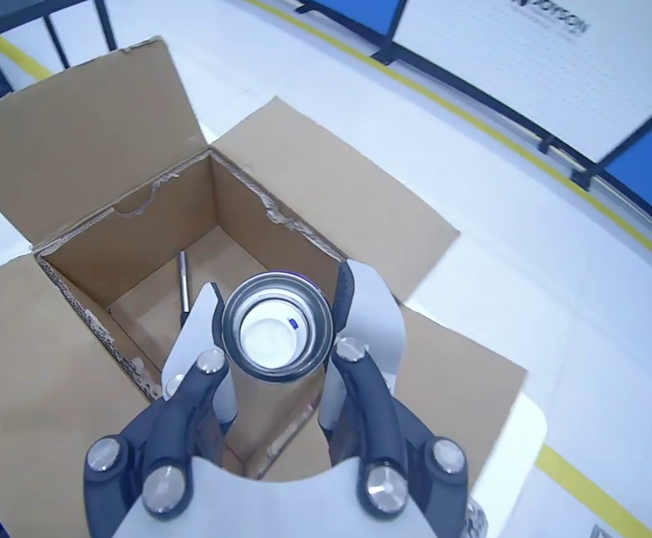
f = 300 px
Estimate how far from the lens the spot at pixel [37, 213] is. Answer in a sentence.
It's about 254mm away.
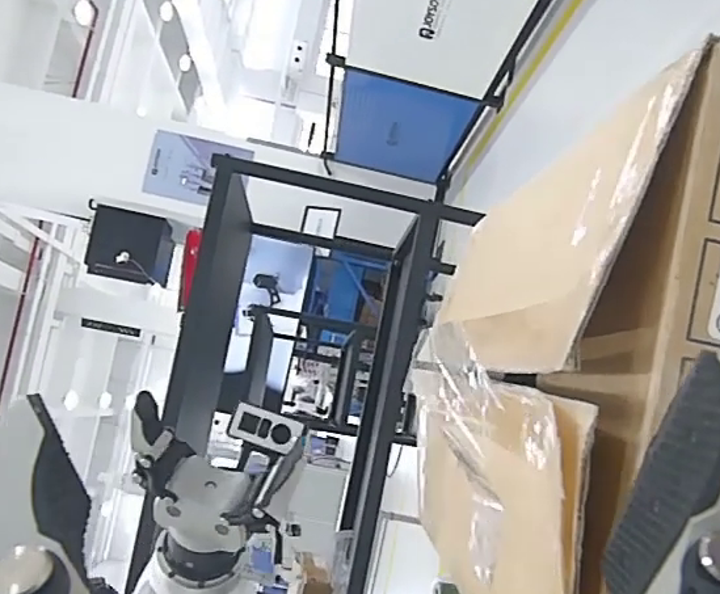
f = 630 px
Estimate how far from the lens the spot at pixel [656, 349] is. Answer in a sentence.
It's about 191mm away.
